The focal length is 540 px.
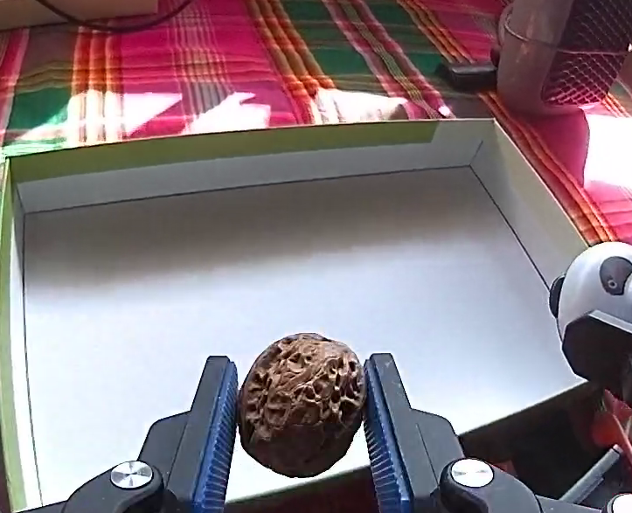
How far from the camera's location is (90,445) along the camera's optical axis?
165mm

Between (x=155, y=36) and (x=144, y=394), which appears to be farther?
(x=155, y=36)

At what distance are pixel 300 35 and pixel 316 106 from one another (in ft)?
0.306

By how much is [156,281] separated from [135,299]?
0.46 inches

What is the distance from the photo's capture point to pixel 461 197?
280 millimetres

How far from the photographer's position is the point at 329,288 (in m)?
0.227

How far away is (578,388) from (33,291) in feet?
0.706

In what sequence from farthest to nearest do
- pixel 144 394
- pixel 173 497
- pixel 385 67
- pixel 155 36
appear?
pixel 385 67, pixel 155 36, pixel 144 394, pixel 173 497

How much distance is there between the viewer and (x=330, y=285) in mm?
228

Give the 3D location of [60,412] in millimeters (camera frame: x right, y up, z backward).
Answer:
(-89, -56, -168)

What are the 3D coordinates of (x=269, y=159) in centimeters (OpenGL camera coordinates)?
(-2.1, 4.4, -24.3)

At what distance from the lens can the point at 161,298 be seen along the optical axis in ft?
0.679

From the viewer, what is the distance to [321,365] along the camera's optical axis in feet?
0.359

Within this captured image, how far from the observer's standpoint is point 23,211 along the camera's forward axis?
211 mm

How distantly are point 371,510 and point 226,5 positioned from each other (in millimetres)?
355

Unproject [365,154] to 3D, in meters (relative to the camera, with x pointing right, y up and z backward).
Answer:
(0.025, 0.050, -0.261)

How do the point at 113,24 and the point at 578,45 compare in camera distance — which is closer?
the point at 578,45

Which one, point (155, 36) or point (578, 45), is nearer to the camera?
point (578, 45)

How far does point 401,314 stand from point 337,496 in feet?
0.276

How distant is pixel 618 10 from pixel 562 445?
0.280 metres

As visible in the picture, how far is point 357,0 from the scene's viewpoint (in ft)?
1.399

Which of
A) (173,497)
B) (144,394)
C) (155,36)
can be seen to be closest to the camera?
(173,497)

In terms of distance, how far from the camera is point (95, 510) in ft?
0.228
